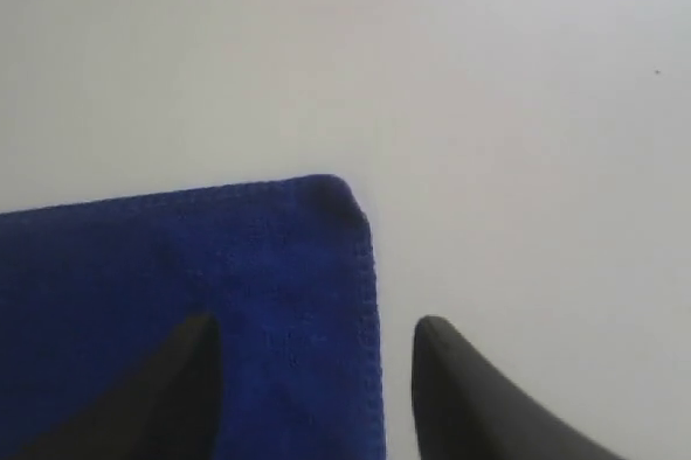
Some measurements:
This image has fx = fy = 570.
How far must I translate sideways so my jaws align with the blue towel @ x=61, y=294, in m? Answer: left by 0.078
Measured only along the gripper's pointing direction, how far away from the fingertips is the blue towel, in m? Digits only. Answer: 0.060
